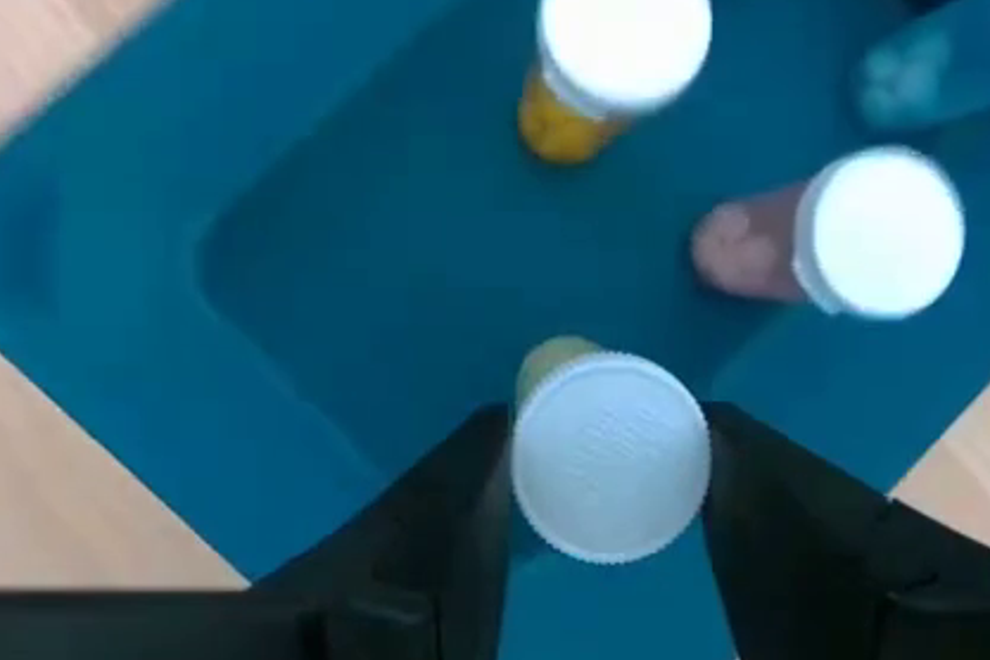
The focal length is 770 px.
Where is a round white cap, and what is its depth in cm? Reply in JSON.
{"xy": [608, 430], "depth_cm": 9.8}
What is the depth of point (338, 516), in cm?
15.0
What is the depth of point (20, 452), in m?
0.163
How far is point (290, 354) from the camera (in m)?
0.170
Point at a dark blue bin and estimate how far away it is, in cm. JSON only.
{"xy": [276, 250], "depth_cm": 17.0}
